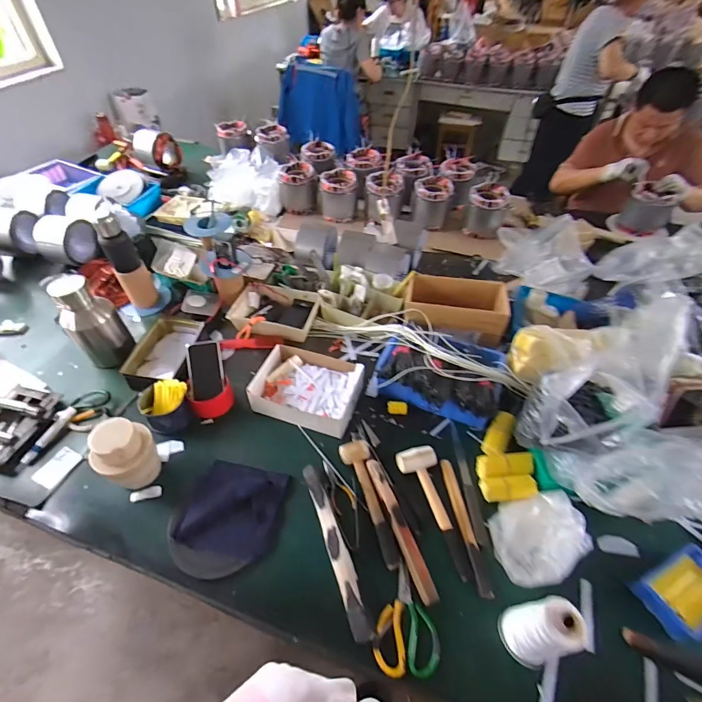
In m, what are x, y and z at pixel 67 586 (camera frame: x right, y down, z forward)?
(-1.009, 0.840, 1.338)

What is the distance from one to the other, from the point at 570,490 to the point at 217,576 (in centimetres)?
69.3

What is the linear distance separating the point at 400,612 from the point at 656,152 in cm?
208.7

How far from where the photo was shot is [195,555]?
0.71 m

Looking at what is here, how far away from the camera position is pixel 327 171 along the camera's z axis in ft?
5.13

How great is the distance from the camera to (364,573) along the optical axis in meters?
0.70

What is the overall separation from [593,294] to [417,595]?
122.5 cm

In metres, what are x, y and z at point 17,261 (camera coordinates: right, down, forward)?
(-1.238, -0.333, 1.395)

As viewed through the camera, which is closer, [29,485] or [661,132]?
[29,485]

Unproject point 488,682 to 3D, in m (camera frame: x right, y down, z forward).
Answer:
(0.225, 0.542, 0.615)

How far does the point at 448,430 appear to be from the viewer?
92.5cm

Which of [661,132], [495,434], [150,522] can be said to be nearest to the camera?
[150,522]

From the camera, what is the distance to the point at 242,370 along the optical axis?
1.12 metres

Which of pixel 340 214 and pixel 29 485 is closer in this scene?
pixel 29 485

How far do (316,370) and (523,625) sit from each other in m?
0.66

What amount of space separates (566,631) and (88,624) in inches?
59.35

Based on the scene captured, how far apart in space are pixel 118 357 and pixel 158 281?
0.35 m

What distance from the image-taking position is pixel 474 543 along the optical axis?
0.74 metres

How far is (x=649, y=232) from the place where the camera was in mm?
1581

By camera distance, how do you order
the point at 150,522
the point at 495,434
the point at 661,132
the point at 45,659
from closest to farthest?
the point at 150,522 < the point at 495,434 < the point at 45,659 < the point at 661,132

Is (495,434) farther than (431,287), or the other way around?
(431,287)

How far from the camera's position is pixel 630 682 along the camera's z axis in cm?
62.2

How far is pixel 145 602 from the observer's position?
134.5 cm
